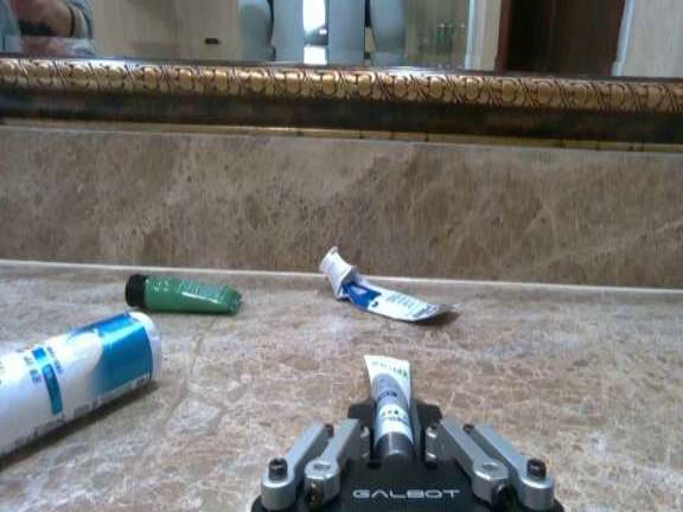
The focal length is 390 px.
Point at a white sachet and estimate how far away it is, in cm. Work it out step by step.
Location: (384, 298)
Opposite edges: (321, 264), (426, 321)
Apparent size = √((426 − 321)² + (321 − 264)²) = 119 px
Actual size ≈ 12.1 cm
Distance from the camera = focal length × actual size ÷ apparent size = 390 × 12.1 ÷ 119 = 39.7 cm
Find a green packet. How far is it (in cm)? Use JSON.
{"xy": [180, 293], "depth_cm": 35.3}
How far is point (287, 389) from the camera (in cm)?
26.5
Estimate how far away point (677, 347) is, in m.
0.34
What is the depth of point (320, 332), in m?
0.34
